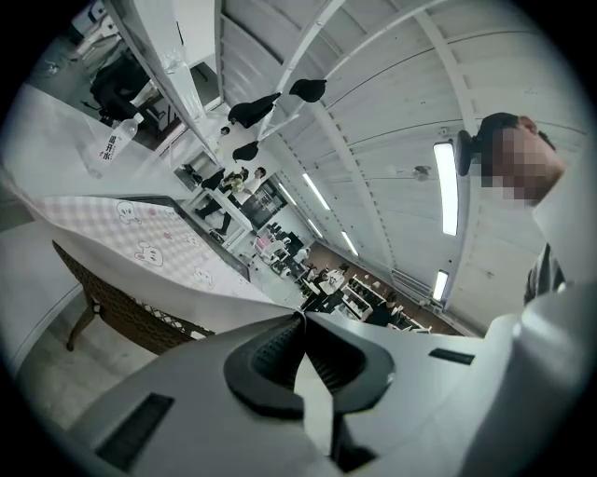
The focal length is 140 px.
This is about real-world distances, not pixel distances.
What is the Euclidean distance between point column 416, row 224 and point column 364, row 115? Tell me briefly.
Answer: 208 cm
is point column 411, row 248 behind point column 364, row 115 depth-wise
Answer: Yes
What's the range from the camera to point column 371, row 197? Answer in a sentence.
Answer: It's about 270 cm away.
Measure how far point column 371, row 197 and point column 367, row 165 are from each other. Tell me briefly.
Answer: Somewhere around 70 cm.
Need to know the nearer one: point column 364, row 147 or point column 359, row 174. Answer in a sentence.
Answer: It's point column 364, row 147.
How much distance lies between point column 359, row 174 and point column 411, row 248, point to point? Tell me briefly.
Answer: Roughly 192 cm.
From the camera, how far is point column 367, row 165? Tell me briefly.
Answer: 228 cm from the camera.
